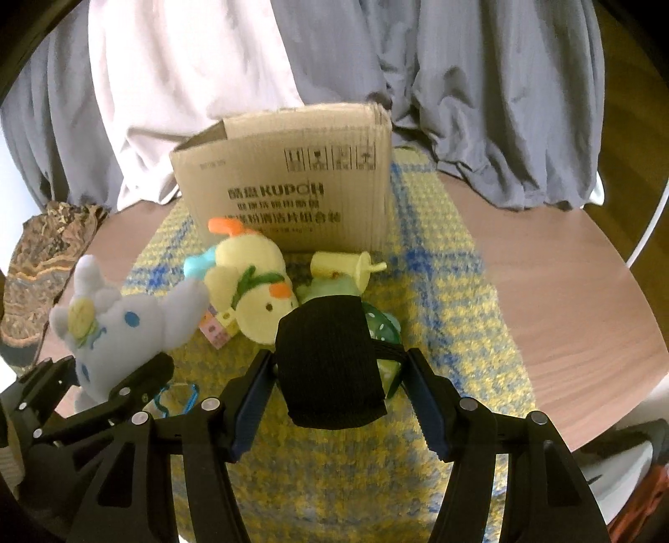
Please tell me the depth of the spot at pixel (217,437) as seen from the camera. ~59 mm
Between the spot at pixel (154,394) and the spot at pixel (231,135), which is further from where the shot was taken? the spot at pixel (231,135)
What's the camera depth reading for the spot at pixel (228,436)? ~60 mm
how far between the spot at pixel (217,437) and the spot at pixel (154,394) ~85 mm
